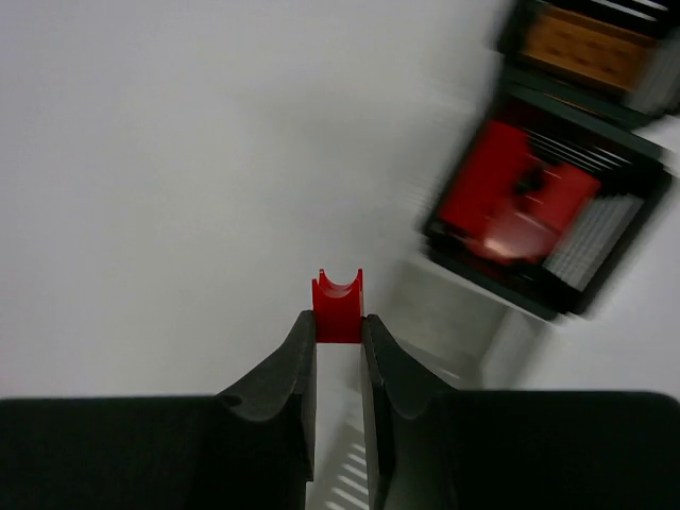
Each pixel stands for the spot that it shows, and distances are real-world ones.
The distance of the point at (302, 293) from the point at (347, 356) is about 0.060 m.
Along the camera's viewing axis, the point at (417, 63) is 0.285 m out.
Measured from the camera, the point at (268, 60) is 0.311 m away.
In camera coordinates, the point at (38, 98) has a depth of 0.370 m.
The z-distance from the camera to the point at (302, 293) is 0.327 m.
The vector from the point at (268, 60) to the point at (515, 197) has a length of 0.208 m.
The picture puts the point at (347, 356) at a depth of 0.324 m.
